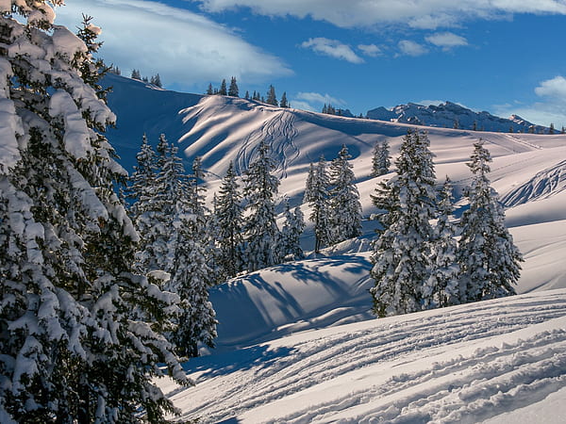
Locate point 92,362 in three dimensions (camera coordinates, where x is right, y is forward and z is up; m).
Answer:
(-2.66, 6.17, -2.11)

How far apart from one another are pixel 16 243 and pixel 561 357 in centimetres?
710

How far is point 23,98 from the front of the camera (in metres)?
6.06

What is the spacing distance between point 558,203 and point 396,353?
46866 millimetres

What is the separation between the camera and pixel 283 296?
33.2 metres

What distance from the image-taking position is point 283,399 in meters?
8.45

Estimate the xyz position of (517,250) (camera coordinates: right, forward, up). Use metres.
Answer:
(12.58, 22.16, -2.05)

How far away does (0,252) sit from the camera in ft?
17.6

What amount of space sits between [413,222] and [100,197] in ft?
59.3

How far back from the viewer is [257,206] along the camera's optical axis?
44064 millimetres

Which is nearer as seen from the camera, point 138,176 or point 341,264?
point 138,176

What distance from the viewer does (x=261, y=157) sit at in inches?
1742

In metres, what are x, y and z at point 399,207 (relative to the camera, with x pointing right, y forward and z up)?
(6.07, 21.85, 0.22)

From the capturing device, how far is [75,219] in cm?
635

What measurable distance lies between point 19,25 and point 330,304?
2892 cm

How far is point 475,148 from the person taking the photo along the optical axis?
21980mm

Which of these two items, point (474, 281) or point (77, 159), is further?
point (474, 281)

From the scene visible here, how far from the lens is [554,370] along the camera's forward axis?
204 inches

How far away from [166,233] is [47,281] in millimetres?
18356

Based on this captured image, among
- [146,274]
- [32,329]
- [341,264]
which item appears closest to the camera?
[32,329]

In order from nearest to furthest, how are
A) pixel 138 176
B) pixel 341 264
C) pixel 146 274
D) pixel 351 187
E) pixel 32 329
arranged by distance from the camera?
1. pixel 32 329
2. pixel 146 274
3. pixel 138 176
4. pixel 341 264
5. pixel 351 187

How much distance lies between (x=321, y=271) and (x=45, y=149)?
31.2m

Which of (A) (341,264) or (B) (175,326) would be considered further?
(A) (341,264)
